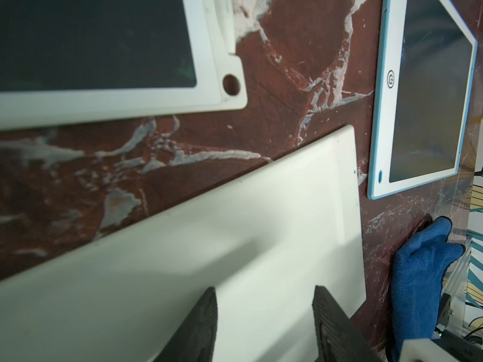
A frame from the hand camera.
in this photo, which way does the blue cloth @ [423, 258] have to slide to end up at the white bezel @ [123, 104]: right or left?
left

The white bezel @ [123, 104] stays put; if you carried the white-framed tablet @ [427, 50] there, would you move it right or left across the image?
left

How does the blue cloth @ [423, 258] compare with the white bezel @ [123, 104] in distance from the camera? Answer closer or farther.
farther

